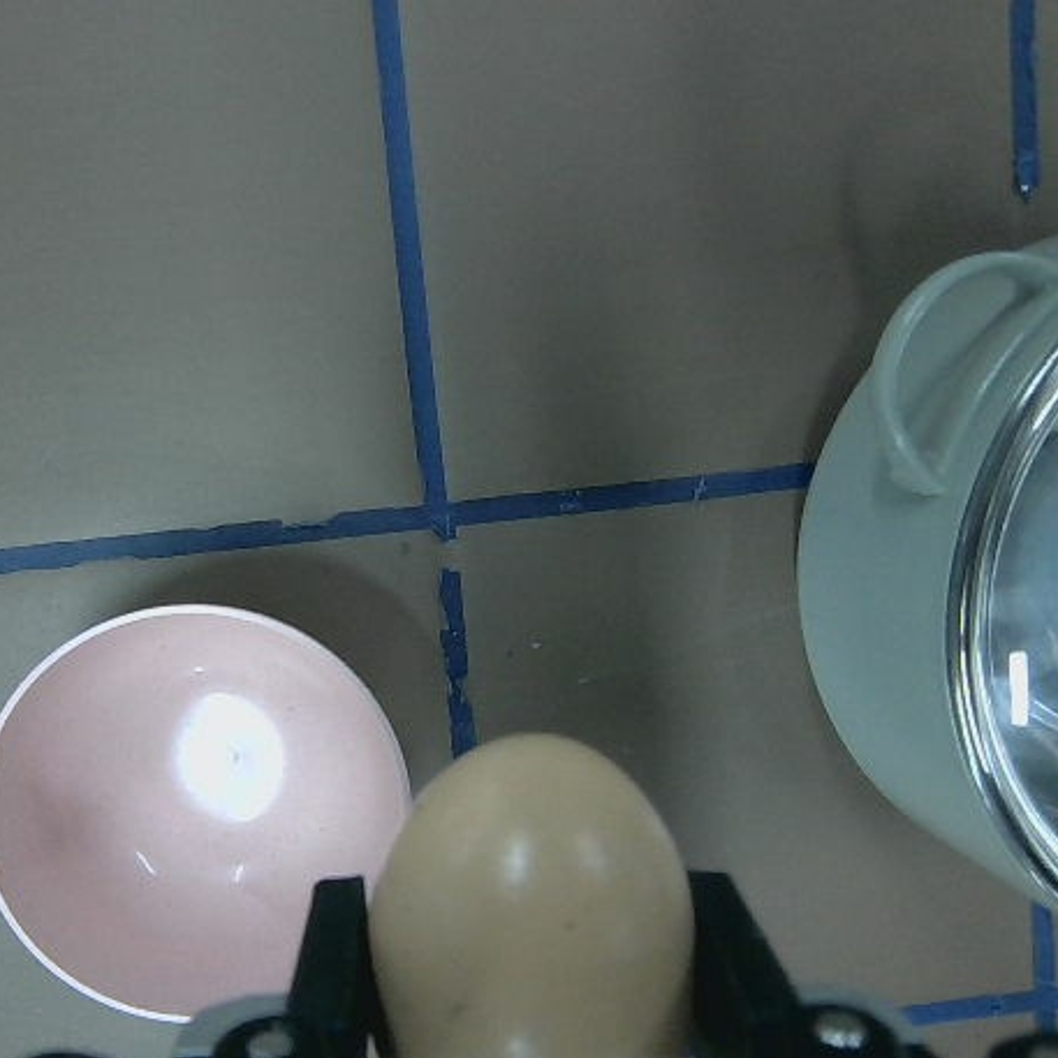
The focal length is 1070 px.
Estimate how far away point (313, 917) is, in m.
0.144
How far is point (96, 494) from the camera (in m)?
0.419
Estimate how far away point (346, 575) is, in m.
0.426
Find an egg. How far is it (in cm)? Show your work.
Pixel: (531, 913)
Opposite edges: (371, 922), (693, 922)
Size in pixels = 693 − 371 = 322 px
Real size ≈ 4.3 cm
Depth = focal length × real size / size in pixels = 1070 × 4.3 / 322 = 14.3 cm
